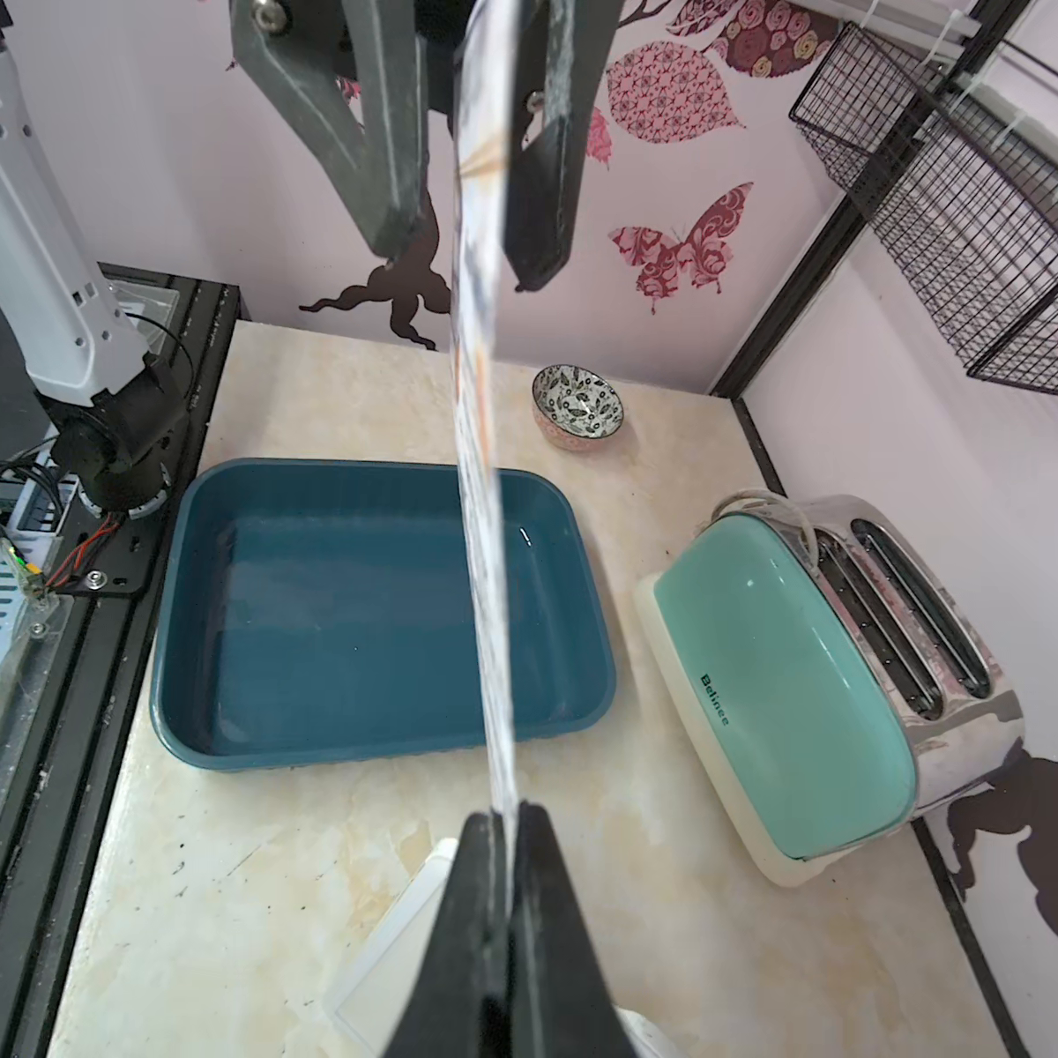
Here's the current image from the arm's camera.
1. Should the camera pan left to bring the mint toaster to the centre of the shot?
no
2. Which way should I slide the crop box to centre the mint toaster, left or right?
right
